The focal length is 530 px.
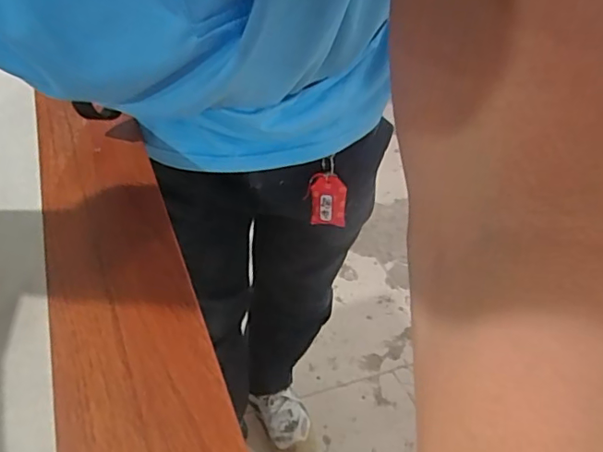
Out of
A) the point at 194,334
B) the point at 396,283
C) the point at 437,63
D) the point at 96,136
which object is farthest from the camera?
the point at 396,283

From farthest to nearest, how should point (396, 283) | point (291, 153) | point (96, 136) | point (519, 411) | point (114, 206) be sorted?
point (396, 283), point (291, 153), point (96, 136), point (114, 206), point (519, 411)

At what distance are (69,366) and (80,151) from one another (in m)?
0.259

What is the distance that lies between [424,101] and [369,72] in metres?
0.477

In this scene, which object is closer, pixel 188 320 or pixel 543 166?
pixel 543 166

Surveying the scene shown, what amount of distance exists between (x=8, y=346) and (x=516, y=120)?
34.9 cm

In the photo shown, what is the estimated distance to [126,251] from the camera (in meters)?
0.428

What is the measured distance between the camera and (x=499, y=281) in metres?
0.118

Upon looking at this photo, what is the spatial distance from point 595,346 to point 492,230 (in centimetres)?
3.3

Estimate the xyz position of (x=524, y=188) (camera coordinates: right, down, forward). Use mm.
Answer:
(50, -8, 119)

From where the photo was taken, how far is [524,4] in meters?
0.123

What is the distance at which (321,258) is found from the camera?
0.824 meters

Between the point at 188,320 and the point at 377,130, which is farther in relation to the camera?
the point at 377,130

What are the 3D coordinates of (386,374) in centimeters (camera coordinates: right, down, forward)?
(21.5, 37.8, 134.3)

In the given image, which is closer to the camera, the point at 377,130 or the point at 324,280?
the point at 377,130

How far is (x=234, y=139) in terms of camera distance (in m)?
0.609

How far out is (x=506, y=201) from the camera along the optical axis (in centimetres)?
12.1

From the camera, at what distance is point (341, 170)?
0.673 m

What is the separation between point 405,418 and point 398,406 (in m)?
0.032

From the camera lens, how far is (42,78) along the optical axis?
13.46 inches

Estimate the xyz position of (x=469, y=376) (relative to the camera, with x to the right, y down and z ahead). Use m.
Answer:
(0.038, 0.034, 0.118)

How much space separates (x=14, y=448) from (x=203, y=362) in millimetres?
115

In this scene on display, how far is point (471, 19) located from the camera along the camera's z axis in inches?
5.04
